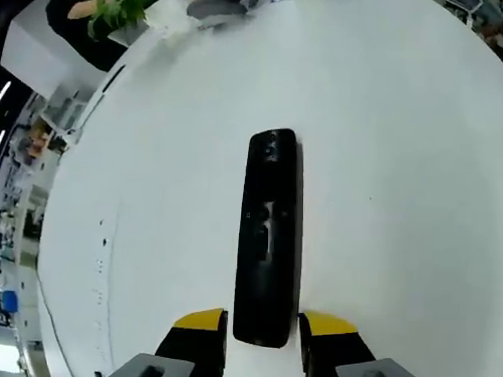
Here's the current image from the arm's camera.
Q: For a two-finger grasp, how wide is the long black remote?
A: About 36 millimeters.
Q: Distance of the long black remote from the lens?
A: About 118 millimeters.
